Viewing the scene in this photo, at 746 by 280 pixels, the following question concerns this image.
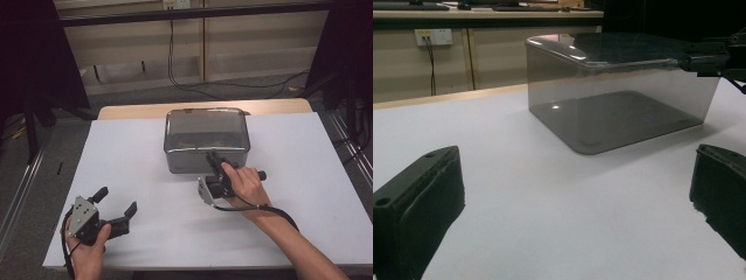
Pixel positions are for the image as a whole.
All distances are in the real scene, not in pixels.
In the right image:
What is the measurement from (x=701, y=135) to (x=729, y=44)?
0.126m

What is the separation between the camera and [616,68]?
245 millimetres

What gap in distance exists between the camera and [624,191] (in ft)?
0.780

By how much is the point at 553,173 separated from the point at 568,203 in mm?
44

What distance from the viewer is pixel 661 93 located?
29.4 cm

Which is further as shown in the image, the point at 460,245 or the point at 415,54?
the point at 415,54

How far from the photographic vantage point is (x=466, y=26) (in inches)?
40.35

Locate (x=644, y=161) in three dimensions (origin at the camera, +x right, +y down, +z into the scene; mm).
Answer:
(93, 24, 283)

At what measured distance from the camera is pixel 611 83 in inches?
9.85

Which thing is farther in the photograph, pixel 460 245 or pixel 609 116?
pixel 609 116

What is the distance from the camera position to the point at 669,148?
12.22 inches

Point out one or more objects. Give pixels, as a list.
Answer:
- flat clear lid (619, 47)

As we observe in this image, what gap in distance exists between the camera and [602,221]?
205mm

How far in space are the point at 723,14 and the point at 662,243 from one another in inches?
55.45

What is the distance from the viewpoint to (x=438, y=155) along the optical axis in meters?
0.082

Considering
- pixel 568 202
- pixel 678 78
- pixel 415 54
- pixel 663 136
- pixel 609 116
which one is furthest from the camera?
pixel 415 54

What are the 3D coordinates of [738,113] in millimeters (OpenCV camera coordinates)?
(292, -43, 420)

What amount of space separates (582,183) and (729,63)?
193mm
